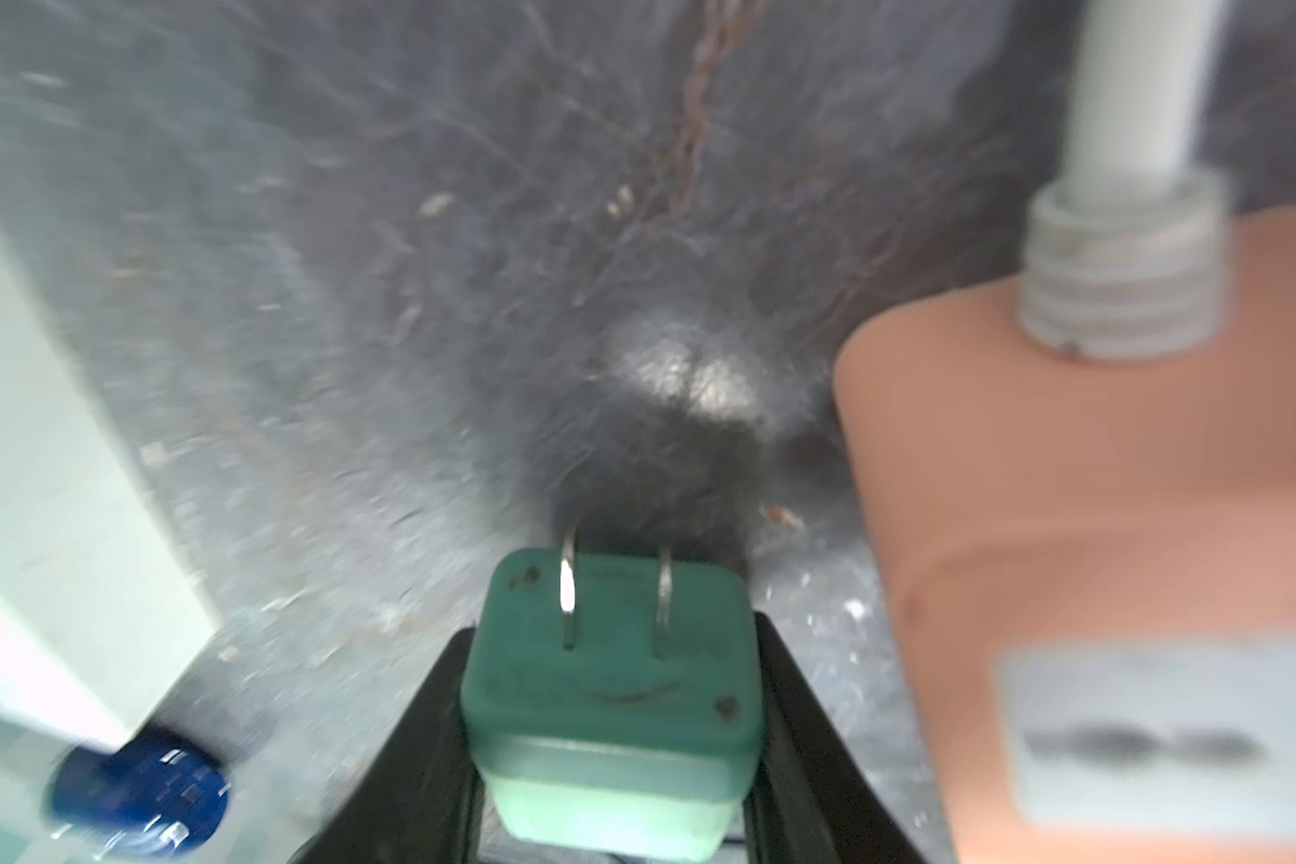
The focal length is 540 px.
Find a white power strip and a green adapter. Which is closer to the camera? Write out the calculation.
White power strip: pixel (14, 575), depth: about 10.3 cm
Green adapter: pixel (613, 670), depth: about 6.9 cm
Depths: 6.9 < 10.3
Closer: green adapter
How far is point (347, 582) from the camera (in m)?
0.13
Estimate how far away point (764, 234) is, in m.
0.07
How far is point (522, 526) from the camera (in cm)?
10.6
